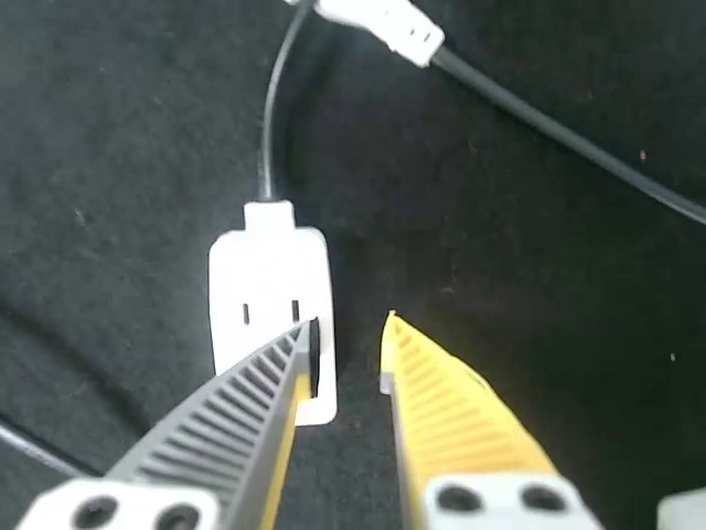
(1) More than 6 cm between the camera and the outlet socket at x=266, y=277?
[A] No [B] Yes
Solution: [B] Yes
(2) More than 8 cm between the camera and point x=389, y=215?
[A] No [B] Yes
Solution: [B] Yes
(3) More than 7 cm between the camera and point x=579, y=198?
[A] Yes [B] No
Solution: [A] Yes
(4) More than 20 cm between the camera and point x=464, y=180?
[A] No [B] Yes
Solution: [A] No
